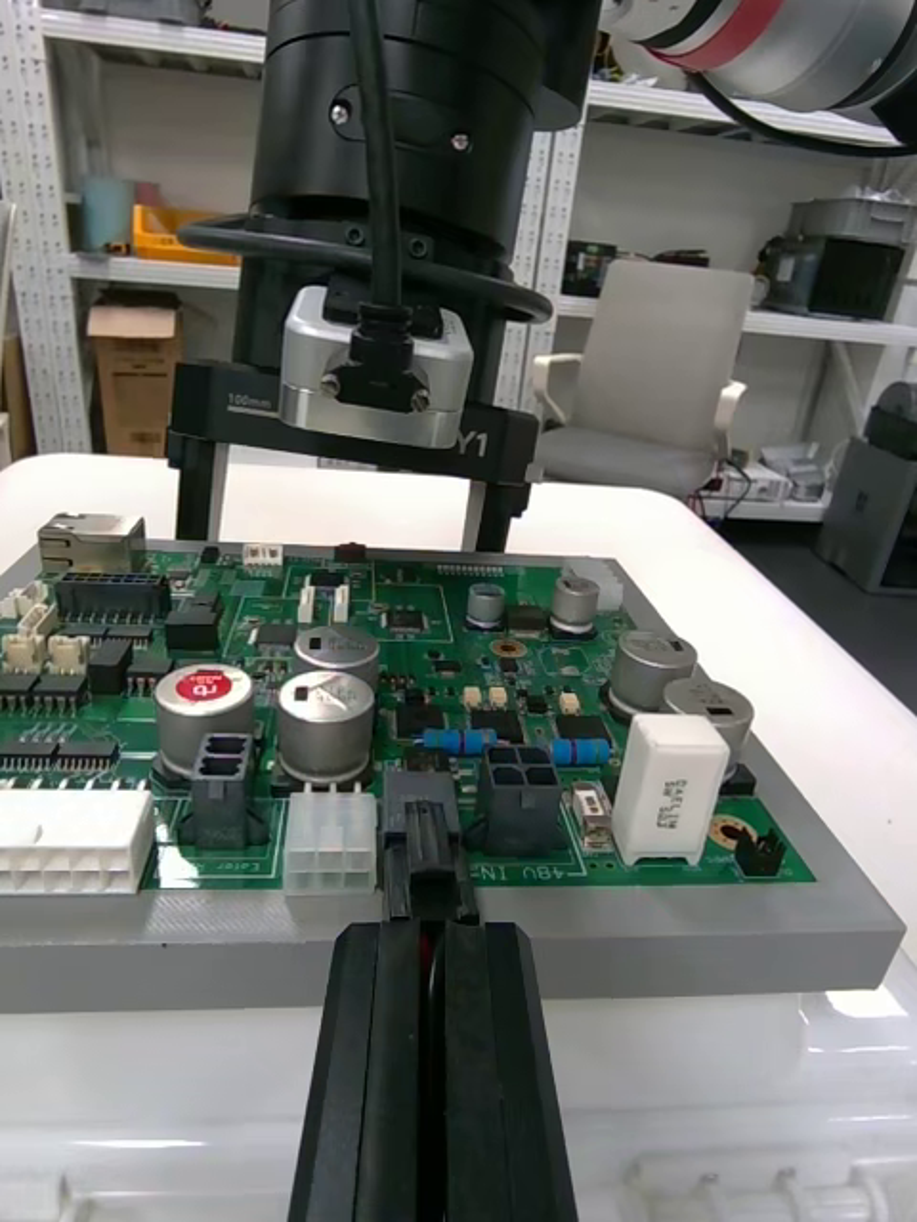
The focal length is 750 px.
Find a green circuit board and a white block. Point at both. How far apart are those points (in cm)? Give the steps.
Green circuit board: pixel (415, 659), depth ≈ 18.5 cm
White block: pixel (669, 783), depth ≈ 12.1 cm
Gap across the image ≈ 4.7 cm
Depth gap = 18.5 − 12.1 = 6.4 cm
Straight-line distance = √(gap across the image² + depth gap²) = √(4.7² + 6.4²) = 7.9 cm
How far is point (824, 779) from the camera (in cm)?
40.3
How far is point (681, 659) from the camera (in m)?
0.165
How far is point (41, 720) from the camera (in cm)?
15.3
